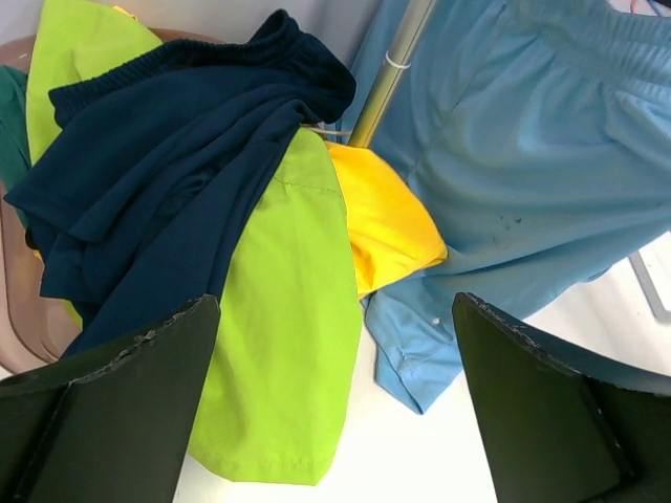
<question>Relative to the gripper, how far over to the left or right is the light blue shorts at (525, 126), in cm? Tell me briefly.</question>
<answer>It's 15.9 centimetres to the right.</answer>
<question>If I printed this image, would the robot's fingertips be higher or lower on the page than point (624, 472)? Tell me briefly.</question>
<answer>In the image, the robot's fingertips appear higher than point (624, 472).</answer>
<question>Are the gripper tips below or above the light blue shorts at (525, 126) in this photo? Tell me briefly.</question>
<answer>The gripper tips appear below the light blue shorts at (525, 126) in the photo.</answer>
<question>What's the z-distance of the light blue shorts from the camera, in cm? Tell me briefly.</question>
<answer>34.0 centimetres from the camera.</answer>
